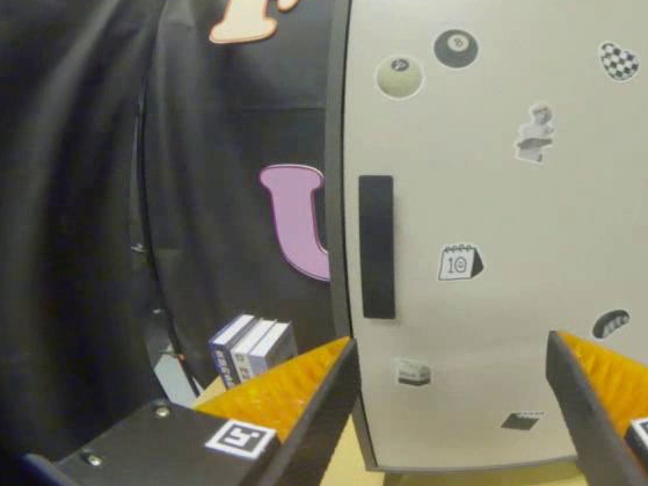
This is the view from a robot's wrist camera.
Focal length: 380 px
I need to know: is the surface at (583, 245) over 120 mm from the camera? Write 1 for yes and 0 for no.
1
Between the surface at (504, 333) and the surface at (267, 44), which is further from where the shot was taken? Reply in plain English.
The surface at (267, 44) is further away.
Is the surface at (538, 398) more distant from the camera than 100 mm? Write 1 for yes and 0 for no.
1
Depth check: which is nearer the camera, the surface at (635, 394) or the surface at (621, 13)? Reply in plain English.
The surface at (635, 394), by the look of it.
